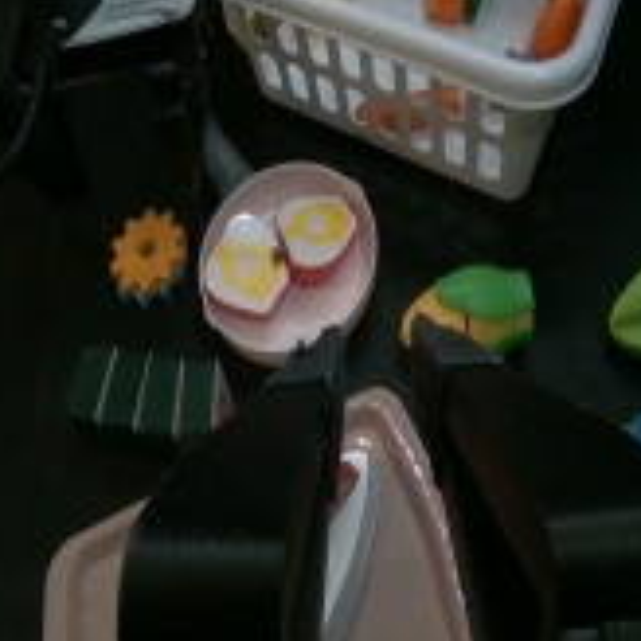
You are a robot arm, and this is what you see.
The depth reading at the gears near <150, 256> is 45 centimeters.
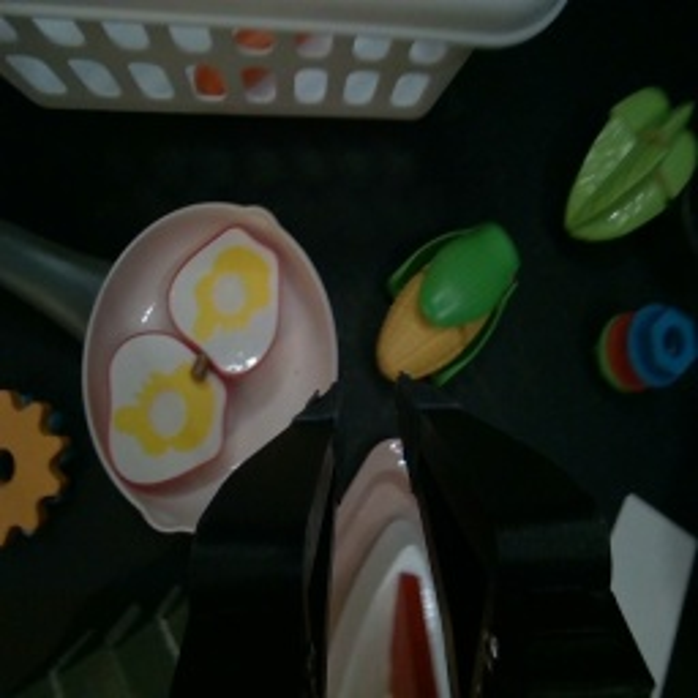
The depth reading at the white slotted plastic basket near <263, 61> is 20 centimeters.
